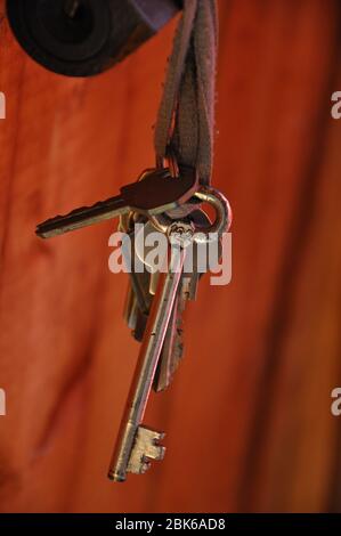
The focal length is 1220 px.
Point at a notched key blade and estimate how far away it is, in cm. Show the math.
Position in the image: (81, 218)
Edges: (35, 233), (124, 203)
Size in pixels = √((124 - 35)² + (233 - 203)²) = 94 px
True size ≈ 2.7 cm
Distance = focal length · true size / size in pixels = 1220 · 2.7 / 94 = 35.0 cm
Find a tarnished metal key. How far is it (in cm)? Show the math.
Position in the image: (140, 389)
Edges: (122, 480), (179, 248)
Size in pixels = √((179 - 122)² + (480 - 248)²) = 239 px
True size ≈ 6.9 cm
Distance = focal length · true size / size in pixels = 1220 · 6.9 / 239 = 35.2 cm
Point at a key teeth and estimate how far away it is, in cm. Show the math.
Position in the image: (145, 449)
Edges: (135, 472), (154, 430)
Size in pixels = √((154 - 135)² + (472 - 430)²) = 46 px
True size ≈ 1.3 cm
Distance = focal length · true size / size in pixels = 1220 · 1.3 / 46 = 34.5 cm
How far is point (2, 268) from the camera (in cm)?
42.6
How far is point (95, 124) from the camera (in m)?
0.445
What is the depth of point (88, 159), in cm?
44.6
